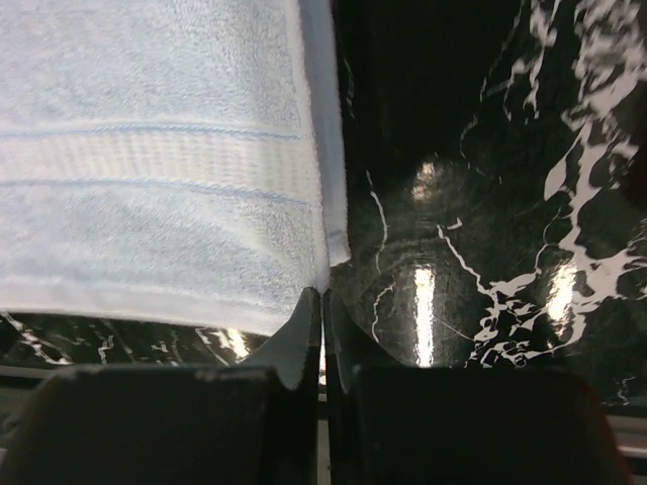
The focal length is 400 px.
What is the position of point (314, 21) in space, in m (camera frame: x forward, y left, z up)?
(0.130, 0.004, 0.075)

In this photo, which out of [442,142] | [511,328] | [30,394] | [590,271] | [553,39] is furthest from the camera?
[30,394]

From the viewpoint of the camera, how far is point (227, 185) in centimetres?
17.2

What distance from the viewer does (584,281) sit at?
17.2cm

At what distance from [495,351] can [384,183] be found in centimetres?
11.4

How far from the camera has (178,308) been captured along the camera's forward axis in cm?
22.4

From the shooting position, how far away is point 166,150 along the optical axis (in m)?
0.17

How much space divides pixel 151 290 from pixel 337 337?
159mm

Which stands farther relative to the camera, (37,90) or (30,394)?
(30,394)

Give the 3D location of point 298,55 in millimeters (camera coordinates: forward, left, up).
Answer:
(137, 10, 67)

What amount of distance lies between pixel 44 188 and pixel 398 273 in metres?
0.18

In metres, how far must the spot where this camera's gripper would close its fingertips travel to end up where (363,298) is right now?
0.06

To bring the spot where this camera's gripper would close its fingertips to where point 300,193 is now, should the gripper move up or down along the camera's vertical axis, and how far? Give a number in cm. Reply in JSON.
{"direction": "up", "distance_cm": 4.2}

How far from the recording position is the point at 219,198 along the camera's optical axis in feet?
0.58

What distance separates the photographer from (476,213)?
16.2 cm

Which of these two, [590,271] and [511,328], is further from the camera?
[511,328]

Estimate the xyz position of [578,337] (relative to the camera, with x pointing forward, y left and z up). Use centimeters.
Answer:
(19.2, -12.3, -4.5)

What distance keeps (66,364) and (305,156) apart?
271 mm

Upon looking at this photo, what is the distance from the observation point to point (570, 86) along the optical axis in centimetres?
12.8

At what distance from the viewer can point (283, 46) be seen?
13.6 centimetres

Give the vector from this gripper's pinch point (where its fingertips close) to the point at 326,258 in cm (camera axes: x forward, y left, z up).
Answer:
(2.9, -0.1, 1.4)

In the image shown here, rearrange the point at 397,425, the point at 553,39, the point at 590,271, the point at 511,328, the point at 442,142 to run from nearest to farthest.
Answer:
1. the point at 397,425
2. the point at 553,39
3. the point at 442,142
4. the point at 590,271
5. the point at 511,328

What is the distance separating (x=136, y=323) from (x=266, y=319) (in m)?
0.10

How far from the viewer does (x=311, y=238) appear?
0.18m

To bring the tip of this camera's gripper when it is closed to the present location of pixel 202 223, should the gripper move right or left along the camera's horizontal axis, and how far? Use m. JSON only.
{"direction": "left", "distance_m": 0.057}

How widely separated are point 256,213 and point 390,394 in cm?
15.1

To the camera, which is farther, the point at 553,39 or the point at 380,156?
the point at 380,156
